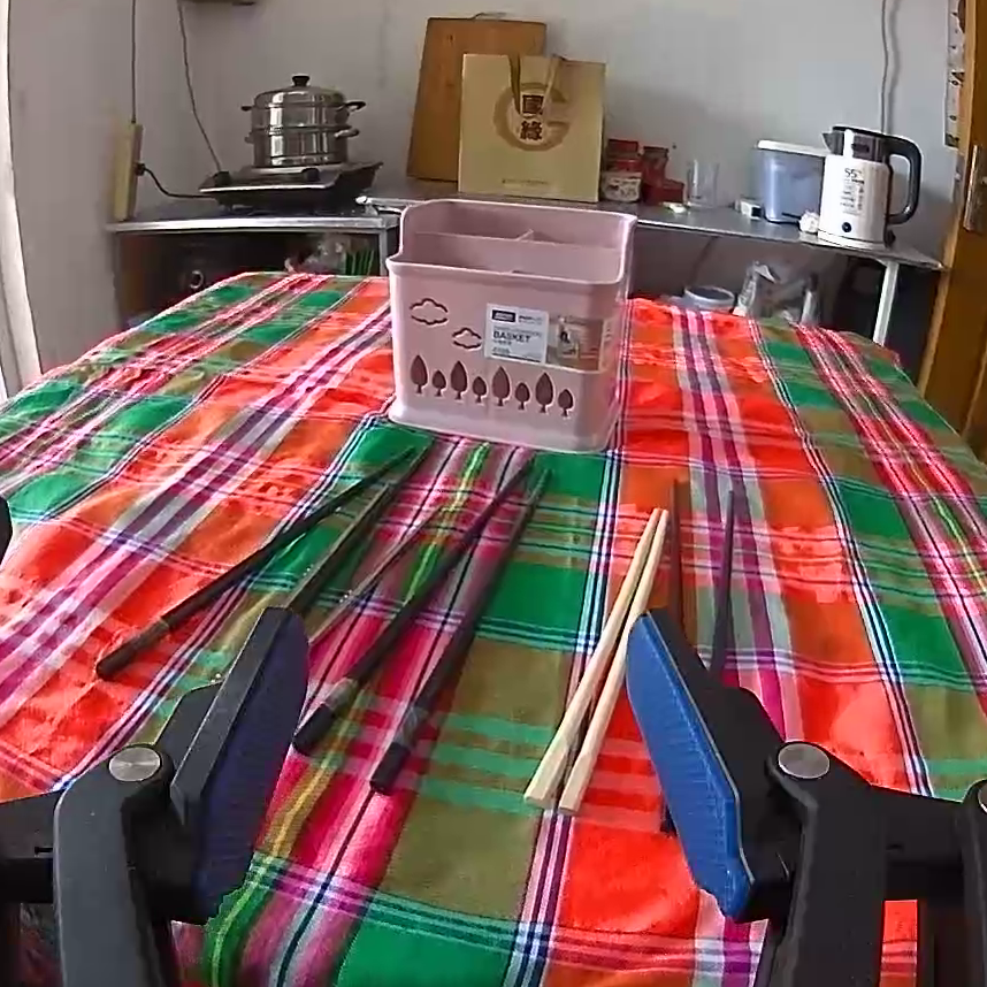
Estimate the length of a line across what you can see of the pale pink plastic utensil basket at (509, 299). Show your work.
Actual size ~ 14.5 cm
Edges: (393, 314), (624, 333)
Size in pixels = sqrt((624 - 393)**2 + (333 - 314)**2) = 232 px
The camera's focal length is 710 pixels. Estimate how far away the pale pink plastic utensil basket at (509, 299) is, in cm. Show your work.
Depth = focal length * actual size / size in pixels = 710 * 14.5 / 232 = 44.4 cm
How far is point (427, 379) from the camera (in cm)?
46.6
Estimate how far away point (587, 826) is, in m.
0.204
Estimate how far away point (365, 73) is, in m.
1.686
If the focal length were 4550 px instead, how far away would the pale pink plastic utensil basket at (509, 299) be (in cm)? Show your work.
Depth = focal length * actual size / size in pixels = 4550 * 14.5 / 232 = 284.4 cm
